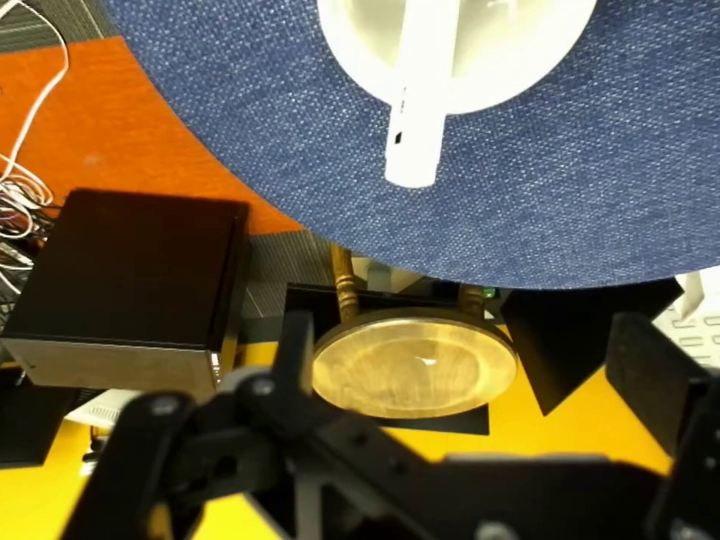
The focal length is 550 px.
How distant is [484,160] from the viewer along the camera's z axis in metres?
0.380

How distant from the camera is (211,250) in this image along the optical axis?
1.347m

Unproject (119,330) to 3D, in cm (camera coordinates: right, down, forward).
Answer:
(-51.2, 12.9, 116.6)

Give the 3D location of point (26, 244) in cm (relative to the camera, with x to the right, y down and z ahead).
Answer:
(-90.6, -7.0, 148.8)

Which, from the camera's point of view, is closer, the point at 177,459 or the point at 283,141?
the point at 177,459

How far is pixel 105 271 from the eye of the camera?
1.251 metres

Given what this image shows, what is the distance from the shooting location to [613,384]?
157 millimetres

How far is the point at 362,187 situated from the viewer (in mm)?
400

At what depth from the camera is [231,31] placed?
12.00 inches

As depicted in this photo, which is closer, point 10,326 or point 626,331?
point 626,331

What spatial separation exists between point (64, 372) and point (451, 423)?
3.032ft

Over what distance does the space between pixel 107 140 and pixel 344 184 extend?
105.3cm

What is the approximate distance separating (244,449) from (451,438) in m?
1.424

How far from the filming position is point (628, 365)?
5.85 inches

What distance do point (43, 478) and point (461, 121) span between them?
5.676ft

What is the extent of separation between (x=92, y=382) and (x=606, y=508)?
1.372 meters

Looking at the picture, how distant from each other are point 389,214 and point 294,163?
0.085 metres

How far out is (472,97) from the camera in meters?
0.209

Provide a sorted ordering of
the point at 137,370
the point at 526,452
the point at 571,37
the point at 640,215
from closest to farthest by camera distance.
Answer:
1. the point at 571,37
2. the point at 640,215
3. the point at 137,370
4. the point at 526,452

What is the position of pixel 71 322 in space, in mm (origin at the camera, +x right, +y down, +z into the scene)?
(-609, 112, 1157)

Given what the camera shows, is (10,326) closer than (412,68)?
No

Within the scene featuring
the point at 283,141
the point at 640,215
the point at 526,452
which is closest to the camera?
the point at 283,141

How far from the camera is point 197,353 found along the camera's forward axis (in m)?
1.185
